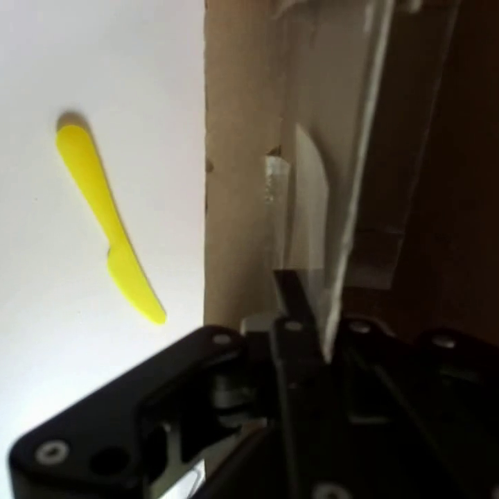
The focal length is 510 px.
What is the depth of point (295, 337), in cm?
12.1
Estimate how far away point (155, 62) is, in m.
0.330
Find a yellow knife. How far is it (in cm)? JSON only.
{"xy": [107, 222], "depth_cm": 37.0}
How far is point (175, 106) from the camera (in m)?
0.344
